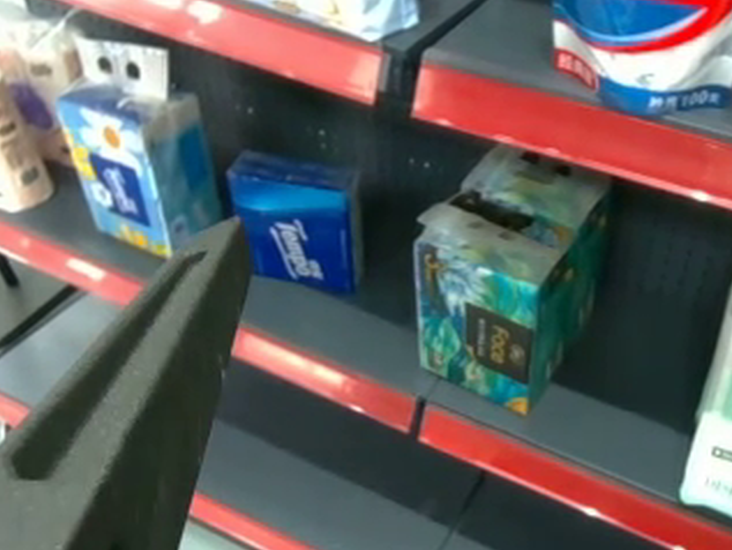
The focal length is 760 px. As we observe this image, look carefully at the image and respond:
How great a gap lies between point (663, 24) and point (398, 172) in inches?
21.00

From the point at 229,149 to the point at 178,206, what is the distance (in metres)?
0.179

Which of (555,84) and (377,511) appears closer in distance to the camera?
(555,84)

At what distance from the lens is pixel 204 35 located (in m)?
0.621

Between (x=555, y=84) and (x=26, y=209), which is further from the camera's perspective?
(x=26, y=209)

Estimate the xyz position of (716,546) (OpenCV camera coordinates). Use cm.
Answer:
(32.5, 25.3, 66.2)

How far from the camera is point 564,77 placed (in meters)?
0.514

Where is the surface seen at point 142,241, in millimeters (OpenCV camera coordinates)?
(-258, -39, 955)

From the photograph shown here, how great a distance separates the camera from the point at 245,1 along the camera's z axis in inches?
23.32

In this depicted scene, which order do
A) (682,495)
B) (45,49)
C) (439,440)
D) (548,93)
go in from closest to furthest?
(548,93), (682,495), (439,440), (45,49)

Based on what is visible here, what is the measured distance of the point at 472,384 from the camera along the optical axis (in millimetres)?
788

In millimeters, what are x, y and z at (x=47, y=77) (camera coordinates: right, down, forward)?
(-385, -243, 1013)

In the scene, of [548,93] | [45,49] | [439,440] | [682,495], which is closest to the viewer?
[548,93]

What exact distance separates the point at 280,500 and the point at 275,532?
1.93 inches

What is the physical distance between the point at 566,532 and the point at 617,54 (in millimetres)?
771

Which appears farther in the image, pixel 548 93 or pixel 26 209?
pixel 26 209

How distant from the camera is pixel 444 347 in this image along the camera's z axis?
30.56 inches

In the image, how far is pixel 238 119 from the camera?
1.039 metres

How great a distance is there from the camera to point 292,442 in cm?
116.8

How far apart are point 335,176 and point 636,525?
47.3cm

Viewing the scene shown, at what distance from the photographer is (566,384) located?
31.58 inches

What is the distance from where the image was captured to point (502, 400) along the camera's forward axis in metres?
0.777

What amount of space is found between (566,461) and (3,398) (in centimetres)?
88.8
